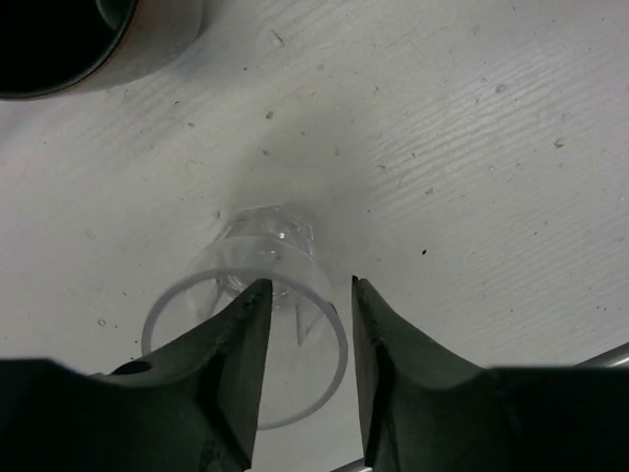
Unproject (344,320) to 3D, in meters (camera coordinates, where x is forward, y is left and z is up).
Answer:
(0.208, -0.015, -0.042)

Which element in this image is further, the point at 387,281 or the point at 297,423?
the point at 297,423

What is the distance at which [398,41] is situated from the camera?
164 millimetres

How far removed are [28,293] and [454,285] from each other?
212 mm

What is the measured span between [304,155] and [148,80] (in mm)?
71

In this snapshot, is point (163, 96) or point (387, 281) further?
point (387, 281)

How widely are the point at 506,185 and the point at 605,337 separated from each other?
3.96 inches

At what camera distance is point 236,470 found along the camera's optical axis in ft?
0.304

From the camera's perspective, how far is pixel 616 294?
0.644ft

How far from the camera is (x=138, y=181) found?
18.9cm

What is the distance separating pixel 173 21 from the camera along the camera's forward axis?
120 millimetres

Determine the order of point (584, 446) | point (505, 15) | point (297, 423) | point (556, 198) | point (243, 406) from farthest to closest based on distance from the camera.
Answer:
point (297, 423)
point (556, 198)
point (505, 15)
point (243, 406)
point (584, 446)

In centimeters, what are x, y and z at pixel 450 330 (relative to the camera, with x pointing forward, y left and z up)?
(20.8, -6.9, -4.8)

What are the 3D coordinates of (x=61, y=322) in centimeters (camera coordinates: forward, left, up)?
(21.8, 13.0, -4.4)

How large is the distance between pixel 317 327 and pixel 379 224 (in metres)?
0.062

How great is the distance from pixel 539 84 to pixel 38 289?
25.0 cm

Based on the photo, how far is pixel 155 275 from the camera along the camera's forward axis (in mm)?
205

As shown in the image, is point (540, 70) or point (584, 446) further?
point (540, 70)

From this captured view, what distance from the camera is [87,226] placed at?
19.8 cm

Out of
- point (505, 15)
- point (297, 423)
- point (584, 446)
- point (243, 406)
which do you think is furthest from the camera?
point (297, 423)

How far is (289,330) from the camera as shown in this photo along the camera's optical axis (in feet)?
0.687

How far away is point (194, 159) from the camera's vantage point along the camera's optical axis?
18.5 cm

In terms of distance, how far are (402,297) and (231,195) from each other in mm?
94
